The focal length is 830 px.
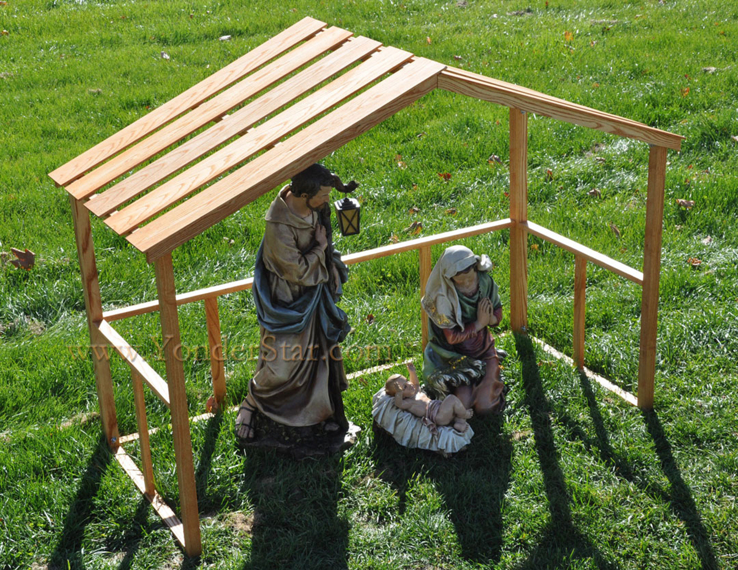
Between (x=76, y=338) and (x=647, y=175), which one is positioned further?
(x=647, y=175)

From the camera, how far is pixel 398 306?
6.63 meters

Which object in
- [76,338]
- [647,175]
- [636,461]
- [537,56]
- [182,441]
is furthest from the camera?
[537,56]

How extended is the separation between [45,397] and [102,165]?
78.7 inches

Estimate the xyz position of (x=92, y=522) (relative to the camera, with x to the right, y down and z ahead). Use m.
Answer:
(-1.54, 1.33, 4.65)

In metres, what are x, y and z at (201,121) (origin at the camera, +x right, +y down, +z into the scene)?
(-0.89, -0.87, 4.44)

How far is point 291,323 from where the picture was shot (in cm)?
479

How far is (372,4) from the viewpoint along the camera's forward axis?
12.5 m

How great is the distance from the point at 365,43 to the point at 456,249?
52.3 inches

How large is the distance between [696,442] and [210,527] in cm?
298

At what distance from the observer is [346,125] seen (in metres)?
3.85

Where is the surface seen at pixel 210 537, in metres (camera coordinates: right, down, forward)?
(-0.86, 1.38, 4.54)

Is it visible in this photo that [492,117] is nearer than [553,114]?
No

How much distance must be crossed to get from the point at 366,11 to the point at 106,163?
859 cm

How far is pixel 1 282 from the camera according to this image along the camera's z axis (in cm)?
688

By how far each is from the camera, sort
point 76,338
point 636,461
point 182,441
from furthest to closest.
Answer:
point 76,338 → point 636,461 → point 182,441

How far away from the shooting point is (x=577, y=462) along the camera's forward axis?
5008 millimetres

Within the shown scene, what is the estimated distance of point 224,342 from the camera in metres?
6.18

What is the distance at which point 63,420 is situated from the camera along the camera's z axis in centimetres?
550

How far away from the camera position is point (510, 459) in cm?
507

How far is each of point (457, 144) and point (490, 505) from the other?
5136 mm

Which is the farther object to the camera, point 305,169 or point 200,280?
point 200,280

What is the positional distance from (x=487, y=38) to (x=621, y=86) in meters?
2.24
